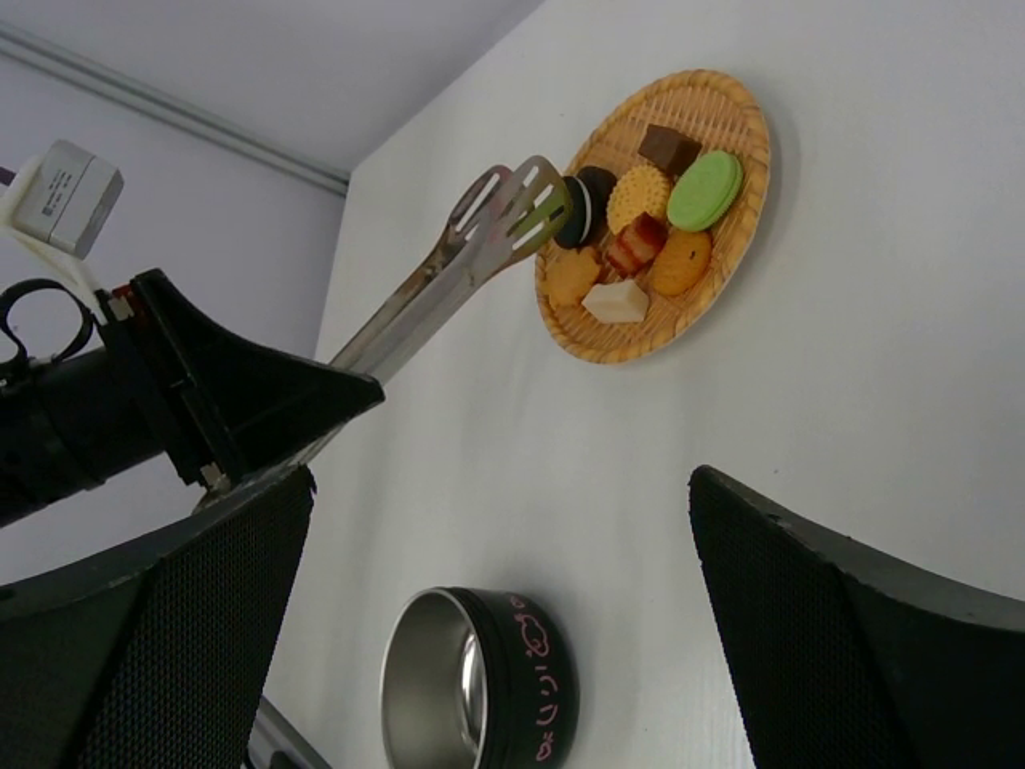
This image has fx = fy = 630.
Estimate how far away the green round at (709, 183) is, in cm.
31.9
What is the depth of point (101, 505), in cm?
75.7
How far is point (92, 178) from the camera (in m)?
0.26
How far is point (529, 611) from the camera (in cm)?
37.2
